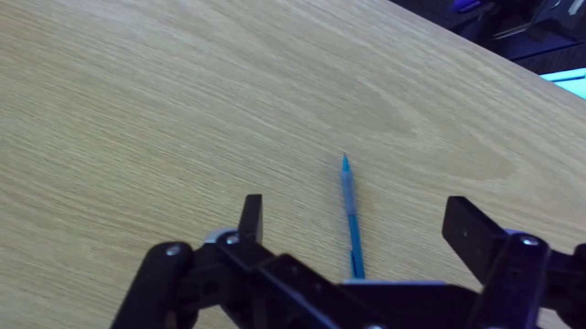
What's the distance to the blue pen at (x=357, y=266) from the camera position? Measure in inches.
About 12.0 inches.
